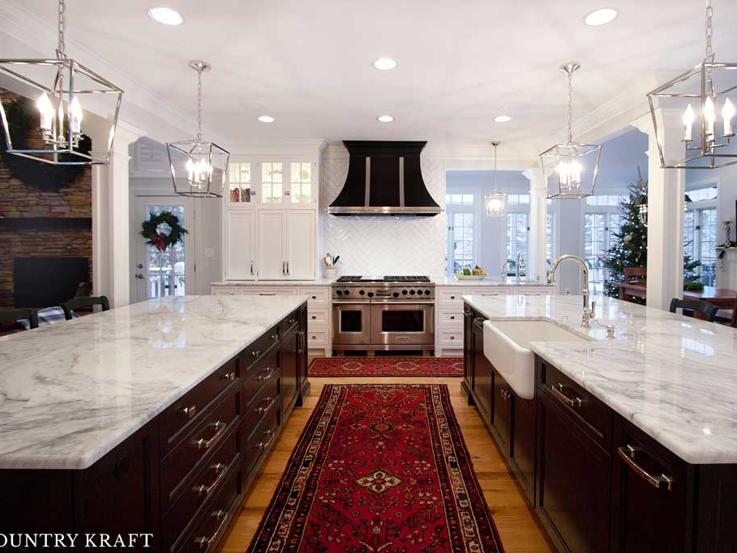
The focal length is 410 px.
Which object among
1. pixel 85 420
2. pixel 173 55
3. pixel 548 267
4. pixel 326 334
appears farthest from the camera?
pixel 548 267

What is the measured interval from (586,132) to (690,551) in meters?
4.23

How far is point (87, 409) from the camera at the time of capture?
112cm

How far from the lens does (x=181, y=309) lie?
2.85 meters

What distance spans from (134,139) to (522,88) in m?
3.39

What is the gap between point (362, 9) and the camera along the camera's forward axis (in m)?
2.32

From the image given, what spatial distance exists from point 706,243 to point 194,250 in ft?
29.4

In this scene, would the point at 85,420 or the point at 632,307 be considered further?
the point at 632,307

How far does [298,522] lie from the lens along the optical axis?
1946 millimetres

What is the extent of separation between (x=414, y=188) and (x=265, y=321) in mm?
3323

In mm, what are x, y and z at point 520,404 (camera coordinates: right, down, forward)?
(757, 633, 2022)

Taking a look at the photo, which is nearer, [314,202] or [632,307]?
[632,307]

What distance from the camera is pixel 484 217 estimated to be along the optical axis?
8.70 meters

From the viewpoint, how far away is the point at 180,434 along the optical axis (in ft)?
4.50

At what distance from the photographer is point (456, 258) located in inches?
346

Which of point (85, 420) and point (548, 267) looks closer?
point (85, 420)

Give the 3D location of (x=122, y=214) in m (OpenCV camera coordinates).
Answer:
(-2.13, -0.54, 3.69)

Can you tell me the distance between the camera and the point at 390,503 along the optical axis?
2.07 meters

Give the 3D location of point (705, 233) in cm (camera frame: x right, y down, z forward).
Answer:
(622, -79, 737)

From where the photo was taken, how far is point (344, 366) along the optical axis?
4590 mm

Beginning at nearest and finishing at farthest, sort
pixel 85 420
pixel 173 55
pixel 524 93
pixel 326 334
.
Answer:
1. pixel 85 420
2. pixel 173 55
3. pixel 524 93
4. pixel 326 334

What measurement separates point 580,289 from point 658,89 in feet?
25.9

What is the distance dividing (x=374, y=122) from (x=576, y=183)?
238cm
